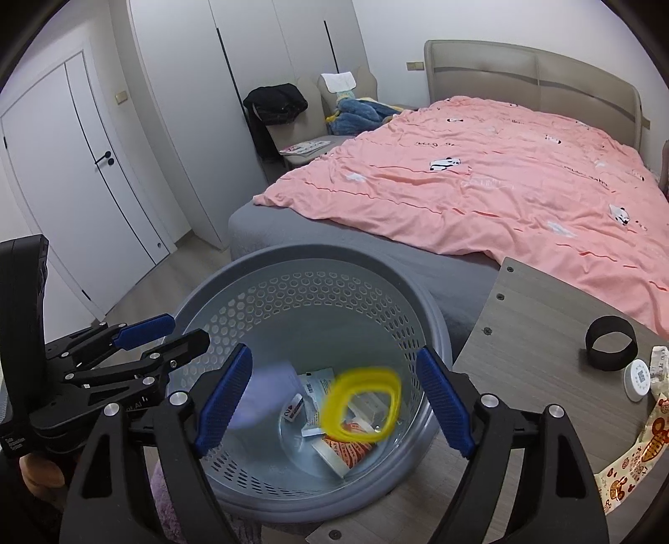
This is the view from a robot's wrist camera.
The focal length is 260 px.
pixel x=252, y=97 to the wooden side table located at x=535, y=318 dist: 66.4 inches.
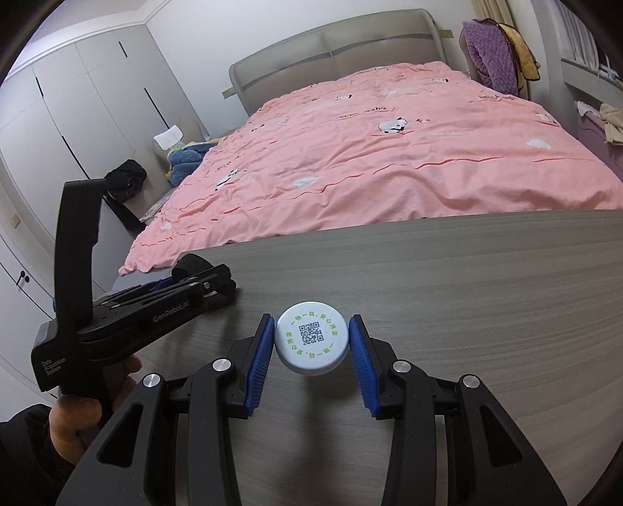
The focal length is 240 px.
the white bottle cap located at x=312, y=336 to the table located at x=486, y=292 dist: 4.6 inches.
